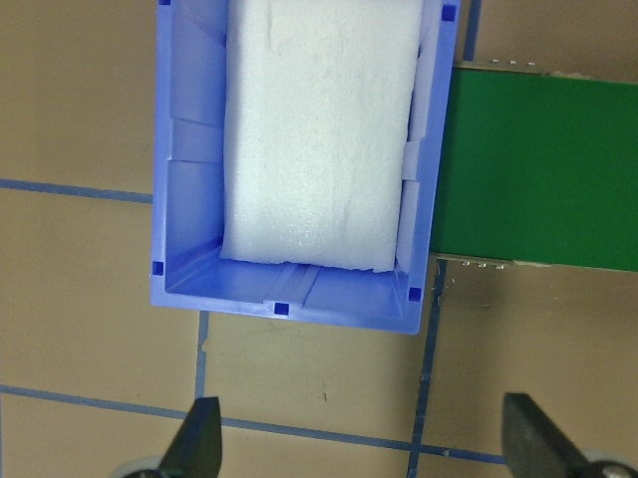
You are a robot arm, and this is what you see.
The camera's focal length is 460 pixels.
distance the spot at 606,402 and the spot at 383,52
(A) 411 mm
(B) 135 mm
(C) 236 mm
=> (A)
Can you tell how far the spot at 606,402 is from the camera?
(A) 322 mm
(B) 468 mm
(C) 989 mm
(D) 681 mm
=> (B)
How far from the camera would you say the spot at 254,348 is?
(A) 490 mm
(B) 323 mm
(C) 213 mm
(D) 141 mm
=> (A)
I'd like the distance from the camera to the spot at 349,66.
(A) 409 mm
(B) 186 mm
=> (A)
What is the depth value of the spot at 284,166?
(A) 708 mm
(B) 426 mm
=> (B)
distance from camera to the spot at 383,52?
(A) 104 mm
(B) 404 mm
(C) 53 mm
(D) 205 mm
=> (B)
